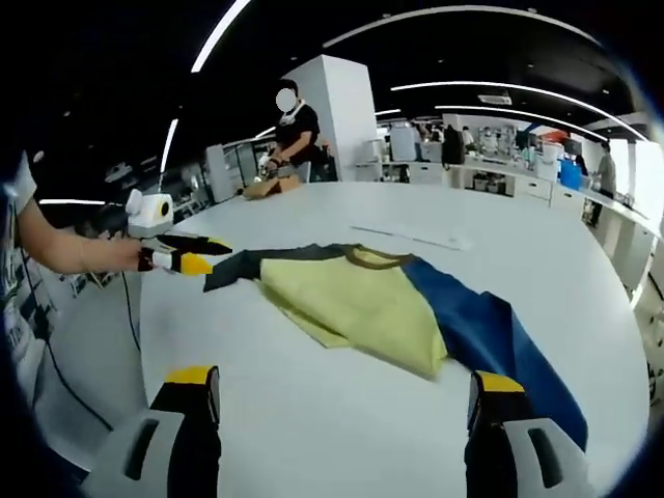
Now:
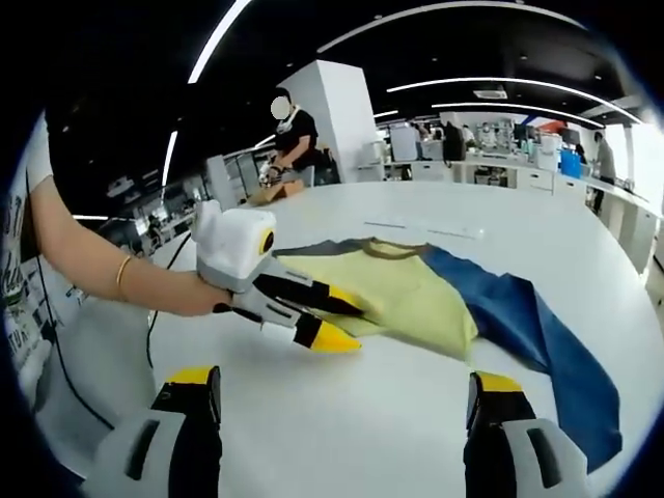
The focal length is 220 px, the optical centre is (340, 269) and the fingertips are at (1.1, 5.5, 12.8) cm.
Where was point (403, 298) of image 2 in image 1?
[378, 311]
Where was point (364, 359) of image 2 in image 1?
[336, 370]
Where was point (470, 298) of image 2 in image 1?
[443, 315]
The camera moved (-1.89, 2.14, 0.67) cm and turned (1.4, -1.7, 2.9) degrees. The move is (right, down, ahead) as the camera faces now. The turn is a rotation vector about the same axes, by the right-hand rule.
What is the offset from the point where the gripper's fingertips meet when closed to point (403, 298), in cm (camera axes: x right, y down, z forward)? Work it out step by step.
In image 1: (378, 311)
Lens distortion: small
Without the rotation = (378, 311) rotated by (-1.4, 1.7, -2.9) degrees = (387, 315)
Parallax in y = 315 - 298 = 17 px
Pixels from centre = 315 - 269 = 46 px
Depth = (focal length * move down - pixels from centre * move ahead) / parallax = (220 * 2.14 - 46 * 0.67) / 17 = (470.8 - 30.82) / 17 = 439.98 / 17 = 25.9 cm
Right of the camera ~ 7.6 cm
Down from the camera ~ 3.5 cm
From the fingertips = (right, down, depth) - fingertips = (7.6, 3.5, 25.9) - (1.1, 5.5, 12.8) = (6.5, -2.0, 13.1) cm
Between the fingers? no
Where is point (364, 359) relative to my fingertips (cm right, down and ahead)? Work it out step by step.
In image 1: (336, 370)
Lens distortion: too large to triangulate
Depth by eye ~ 20.4 cm
Right of the camera ~ 2.4 cm
Down from the camera ~ 8.9 cm
From the fingertips = (right, down, depth) - fingertips = (2.4, 8.9, 20.4) - (1.1, 5.5, 12.8) = (1.3, 3.4, 7.6) cm
Between the fingers? no
